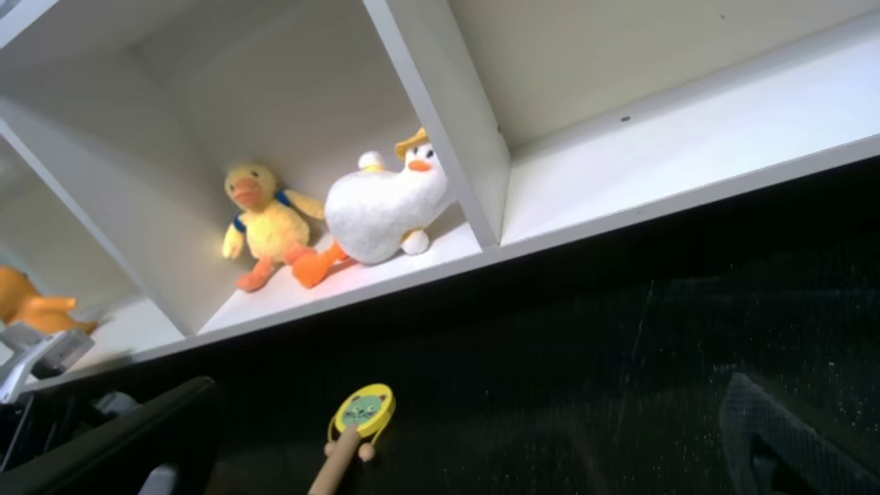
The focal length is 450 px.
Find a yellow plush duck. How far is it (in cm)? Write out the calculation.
Pixel: (267, 224)
Endpoints: (229, 226), (308, 229)
Size in pixels = √((308 − 229)² + (229 − 226)²) = 79 px
True size ≈ 8.4 cm
Depth = focal length × true size ÷ size in pixels = 450 × 8.4 ÷ 79 = 47.8 cm
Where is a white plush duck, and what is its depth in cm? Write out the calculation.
Pixel: (382, 205)
Endpoints: (348, 174), (385, 259)
Size in pixels = √((385 − 348)² + (259 − 174)²) = 93 px
True size ≈ 7.4 cm
Depth = focal length × true size ÷ size in pixels = 450 × 7.4 ÷ 93 = 35.8 cm
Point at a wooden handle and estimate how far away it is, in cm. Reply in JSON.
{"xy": [337, 462], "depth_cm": 31.3}
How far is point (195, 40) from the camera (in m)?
0.43
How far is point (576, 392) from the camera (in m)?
0.29
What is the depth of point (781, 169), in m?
0.26
